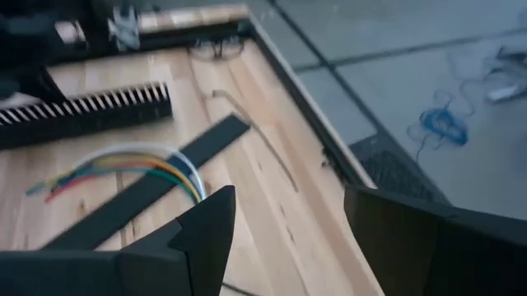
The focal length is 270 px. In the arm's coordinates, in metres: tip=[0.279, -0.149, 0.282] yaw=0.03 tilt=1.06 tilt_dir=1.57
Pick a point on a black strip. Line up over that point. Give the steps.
Black strip: at (94, 229)
Going straight down, the gripper lands: below the picture
Error right in the picture: about -0.240 m
Error up in the picture: about 0.099 m
Picture right, in the arm's axes = (cos(yaw), sin(yaw)) = (cos(0.03), sin(0.03)) = (1.000, 0.030)
Picture up, in the arm's axes = (-sin(yaw), cos(yaw)) = (-0.030, 1.000)
Move = error right * picture right + error up * picture up = -0.240 * (1.000, 0.030) + 0.099 * (-0.030, 1.000) = (-0.243, 0.092) m
Target = tip + move = (0.279, -0.149) + (-0.243, 0.092) = (0.036, -0.057) m
Distance to move = sqrt((-0.243)^2 + 0.092^2) = 0.260 m
Already lined up (within 0.02 m)? 0.260 >= 0.02, so no
